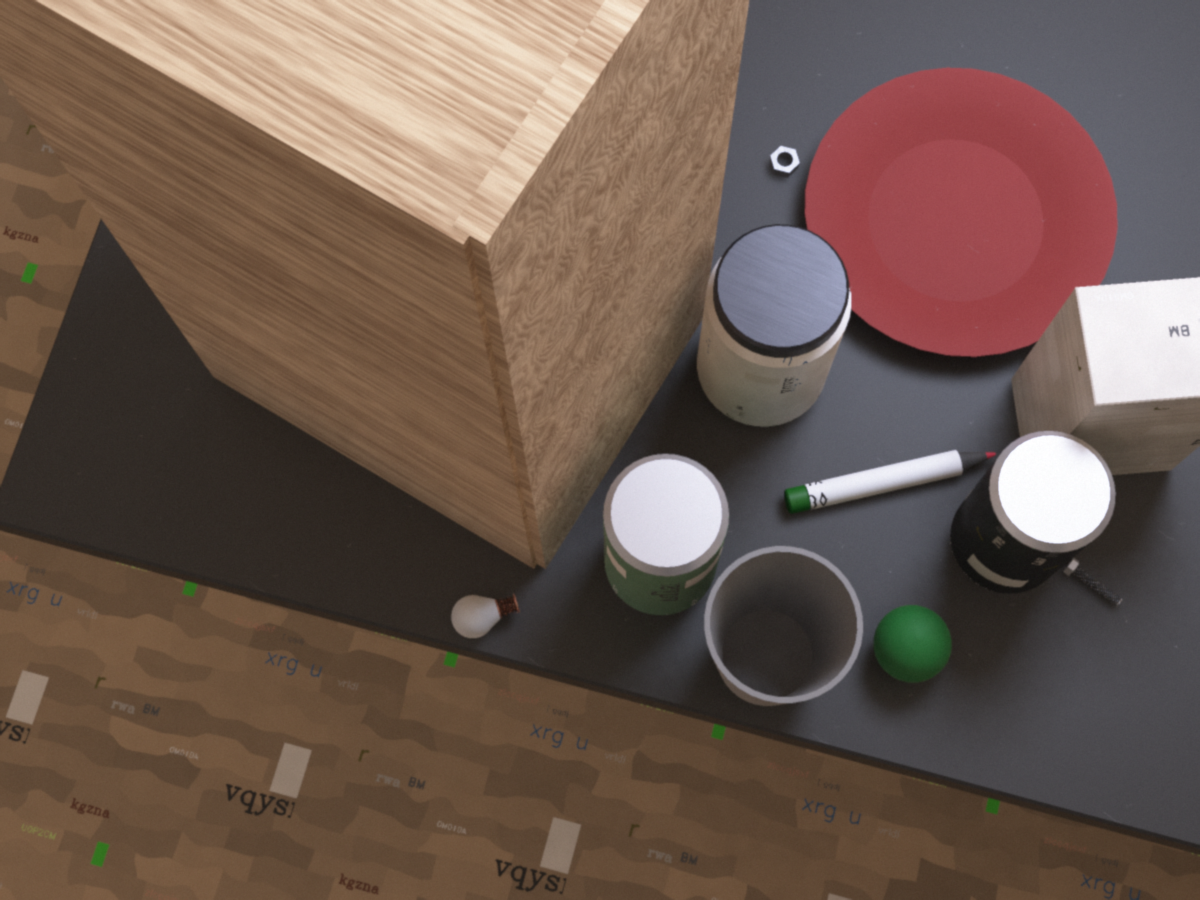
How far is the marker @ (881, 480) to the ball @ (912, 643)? approximately 10.6cm
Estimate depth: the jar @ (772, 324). approximately 93.3cm
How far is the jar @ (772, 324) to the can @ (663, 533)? approximately 12.5cm
